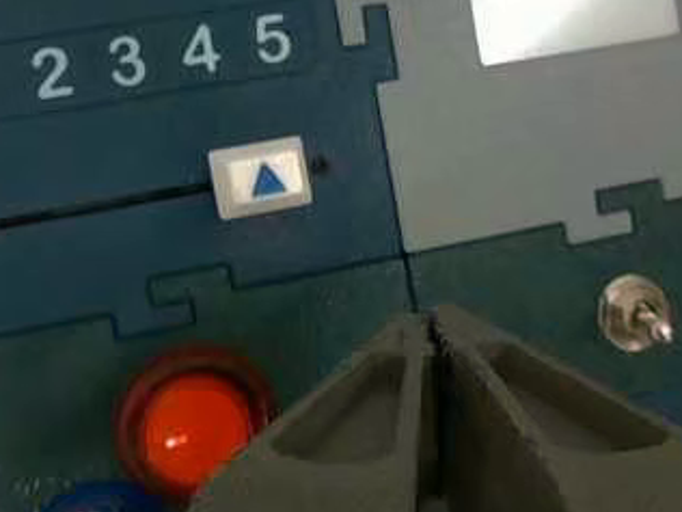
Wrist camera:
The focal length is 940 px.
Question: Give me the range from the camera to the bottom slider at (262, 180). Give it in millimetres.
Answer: around 179mm

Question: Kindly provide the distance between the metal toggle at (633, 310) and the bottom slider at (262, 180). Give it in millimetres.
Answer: around 90mm

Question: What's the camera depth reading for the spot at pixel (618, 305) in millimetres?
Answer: around 208mm

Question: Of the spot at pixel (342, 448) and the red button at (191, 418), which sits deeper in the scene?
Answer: the red button at (191, 418)

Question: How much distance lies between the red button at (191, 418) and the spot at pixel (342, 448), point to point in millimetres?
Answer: around 99mm

